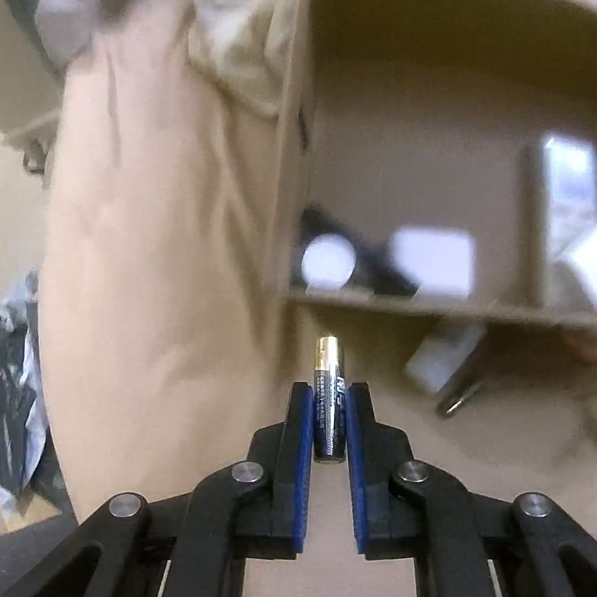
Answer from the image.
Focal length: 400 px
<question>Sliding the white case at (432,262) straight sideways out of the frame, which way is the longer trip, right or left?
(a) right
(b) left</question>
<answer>b</answer>
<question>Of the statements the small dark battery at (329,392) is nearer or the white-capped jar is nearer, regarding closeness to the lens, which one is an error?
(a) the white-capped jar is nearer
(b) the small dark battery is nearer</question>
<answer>a</answer>
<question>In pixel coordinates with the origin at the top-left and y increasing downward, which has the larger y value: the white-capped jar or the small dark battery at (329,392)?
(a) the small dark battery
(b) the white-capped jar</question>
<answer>a</answer>
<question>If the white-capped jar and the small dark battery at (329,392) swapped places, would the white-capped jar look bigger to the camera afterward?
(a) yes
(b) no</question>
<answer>a</answer>
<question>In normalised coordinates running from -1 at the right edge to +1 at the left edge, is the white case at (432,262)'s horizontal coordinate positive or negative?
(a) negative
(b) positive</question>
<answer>a</answer>
